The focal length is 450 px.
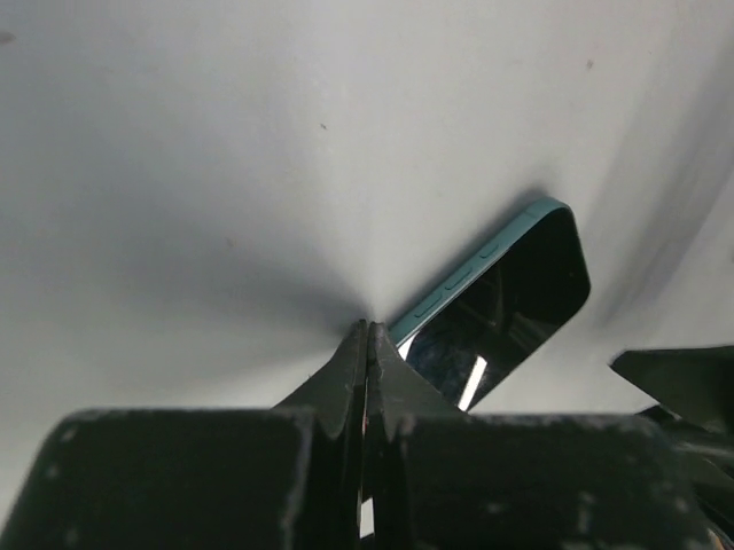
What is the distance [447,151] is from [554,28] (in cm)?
4.7

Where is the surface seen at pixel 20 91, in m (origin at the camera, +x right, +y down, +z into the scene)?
(-0.062, -0.033, 0.078)

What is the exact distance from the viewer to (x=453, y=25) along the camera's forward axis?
11.3 cm

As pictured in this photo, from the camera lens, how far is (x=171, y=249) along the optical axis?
0.346 feet

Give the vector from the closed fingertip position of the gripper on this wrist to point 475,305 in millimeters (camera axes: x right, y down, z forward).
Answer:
(40, -8, 14)

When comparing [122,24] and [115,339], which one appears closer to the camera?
[122,24]

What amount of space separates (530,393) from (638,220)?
0.343 feet

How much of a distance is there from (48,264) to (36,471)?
78mm

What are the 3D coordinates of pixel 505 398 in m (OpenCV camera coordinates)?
(0.069, 0.062, 0.231)

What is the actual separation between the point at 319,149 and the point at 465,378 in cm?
11.3

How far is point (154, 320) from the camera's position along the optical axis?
112mm

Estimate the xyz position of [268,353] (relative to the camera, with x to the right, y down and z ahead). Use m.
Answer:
(-0.031, 0.023, 0.137)

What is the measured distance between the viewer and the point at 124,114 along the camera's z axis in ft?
0.287

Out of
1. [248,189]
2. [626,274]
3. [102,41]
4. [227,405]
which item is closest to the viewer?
[102,41]

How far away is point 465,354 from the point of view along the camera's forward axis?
0.572 feet

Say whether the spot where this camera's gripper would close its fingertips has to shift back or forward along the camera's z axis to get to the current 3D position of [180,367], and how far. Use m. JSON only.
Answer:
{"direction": "back", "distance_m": 0.026}

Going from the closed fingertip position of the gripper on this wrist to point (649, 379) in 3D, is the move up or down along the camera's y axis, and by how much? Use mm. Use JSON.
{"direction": "down", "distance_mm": 37}

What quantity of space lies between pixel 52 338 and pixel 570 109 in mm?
164

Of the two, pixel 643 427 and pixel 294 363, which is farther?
pixel 294 363

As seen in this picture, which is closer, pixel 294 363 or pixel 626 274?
pixel 294 363

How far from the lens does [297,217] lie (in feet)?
0.388

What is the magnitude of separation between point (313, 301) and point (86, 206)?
64 millimetres

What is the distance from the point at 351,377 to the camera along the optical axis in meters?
0.096

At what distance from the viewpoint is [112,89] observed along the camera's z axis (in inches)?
3.33

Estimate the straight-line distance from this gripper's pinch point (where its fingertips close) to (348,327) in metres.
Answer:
0.006

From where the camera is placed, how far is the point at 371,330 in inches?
5.27

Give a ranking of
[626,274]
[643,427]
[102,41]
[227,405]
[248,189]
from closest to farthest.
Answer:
[643,427], [102,41], [248,189], [227,405], [626,274]
